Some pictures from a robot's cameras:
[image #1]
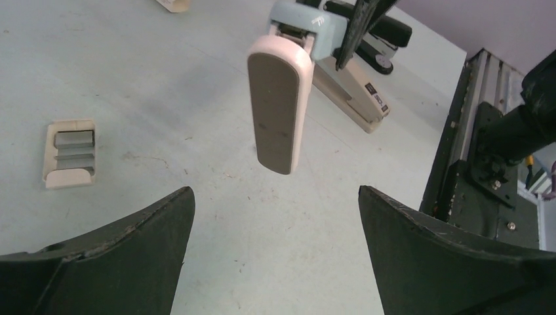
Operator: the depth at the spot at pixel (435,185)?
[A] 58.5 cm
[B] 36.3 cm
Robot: B
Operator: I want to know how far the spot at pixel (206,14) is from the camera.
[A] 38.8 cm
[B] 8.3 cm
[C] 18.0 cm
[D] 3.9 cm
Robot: A
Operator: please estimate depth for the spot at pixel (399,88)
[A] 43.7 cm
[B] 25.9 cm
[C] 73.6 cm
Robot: A
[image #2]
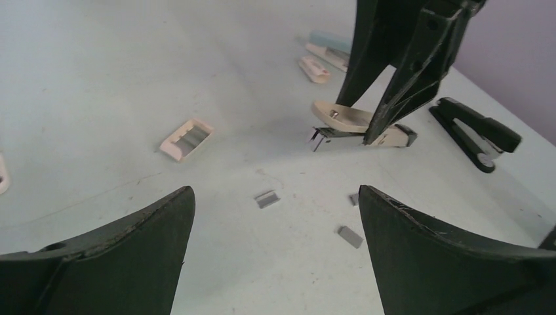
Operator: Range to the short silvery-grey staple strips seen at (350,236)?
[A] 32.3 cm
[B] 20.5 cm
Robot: A
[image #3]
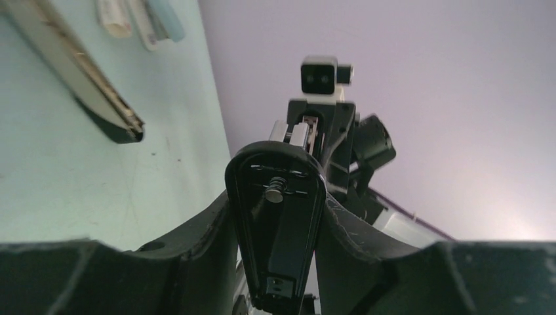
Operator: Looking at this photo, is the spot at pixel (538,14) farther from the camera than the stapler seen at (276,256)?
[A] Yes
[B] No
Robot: A
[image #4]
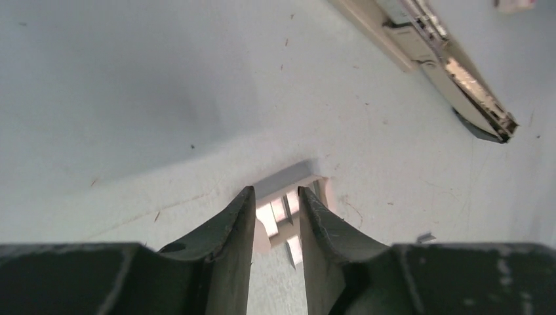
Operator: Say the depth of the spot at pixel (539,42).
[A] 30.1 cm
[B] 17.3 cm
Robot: A
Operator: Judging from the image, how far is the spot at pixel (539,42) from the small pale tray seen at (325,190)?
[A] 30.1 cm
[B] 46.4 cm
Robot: A
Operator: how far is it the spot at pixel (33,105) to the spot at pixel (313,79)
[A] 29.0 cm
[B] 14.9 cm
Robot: B
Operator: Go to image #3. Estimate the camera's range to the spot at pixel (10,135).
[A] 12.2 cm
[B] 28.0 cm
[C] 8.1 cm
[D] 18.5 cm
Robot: D
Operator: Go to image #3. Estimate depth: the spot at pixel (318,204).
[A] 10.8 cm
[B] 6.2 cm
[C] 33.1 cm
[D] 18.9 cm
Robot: A
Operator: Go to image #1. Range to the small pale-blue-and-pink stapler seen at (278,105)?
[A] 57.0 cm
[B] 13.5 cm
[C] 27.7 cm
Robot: B
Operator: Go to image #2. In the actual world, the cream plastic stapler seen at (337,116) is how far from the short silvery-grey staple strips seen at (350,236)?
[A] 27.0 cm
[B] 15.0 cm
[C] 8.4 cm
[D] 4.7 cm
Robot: B
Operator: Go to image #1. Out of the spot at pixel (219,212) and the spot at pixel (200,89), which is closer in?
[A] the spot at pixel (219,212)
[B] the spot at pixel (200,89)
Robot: A
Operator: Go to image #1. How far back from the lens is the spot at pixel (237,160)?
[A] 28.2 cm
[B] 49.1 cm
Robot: A
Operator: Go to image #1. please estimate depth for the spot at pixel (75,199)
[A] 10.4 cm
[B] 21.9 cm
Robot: B
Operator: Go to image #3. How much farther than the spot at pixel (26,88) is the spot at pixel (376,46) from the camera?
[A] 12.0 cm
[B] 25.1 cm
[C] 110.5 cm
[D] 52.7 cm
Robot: D
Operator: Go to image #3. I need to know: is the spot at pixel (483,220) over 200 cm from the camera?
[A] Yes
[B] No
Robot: B
